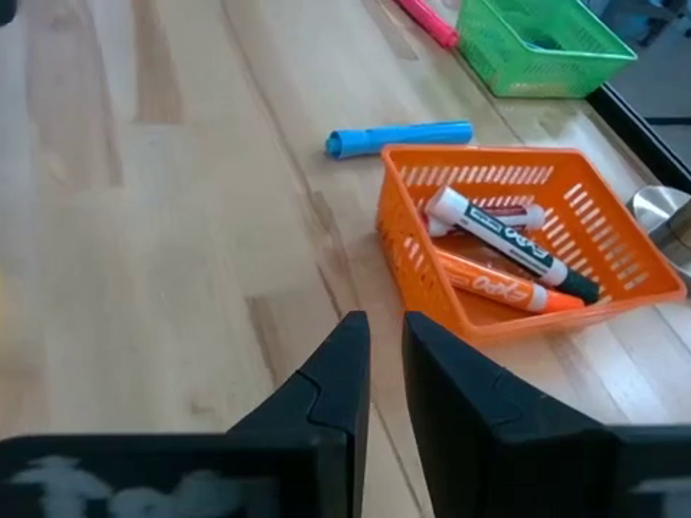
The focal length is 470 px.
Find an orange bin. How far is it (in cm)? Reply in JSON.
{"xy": [590, 235], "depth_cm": 29.5}
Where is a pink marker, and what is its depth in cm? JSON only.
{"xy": [449, 41], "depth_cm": 45.1}
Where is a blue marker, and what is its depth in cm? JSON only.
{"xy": [350, 143], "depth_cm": 30.8}
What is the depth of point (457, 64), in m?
0.447
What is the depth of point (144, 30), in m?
0.335
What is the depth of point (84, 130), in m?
0.266
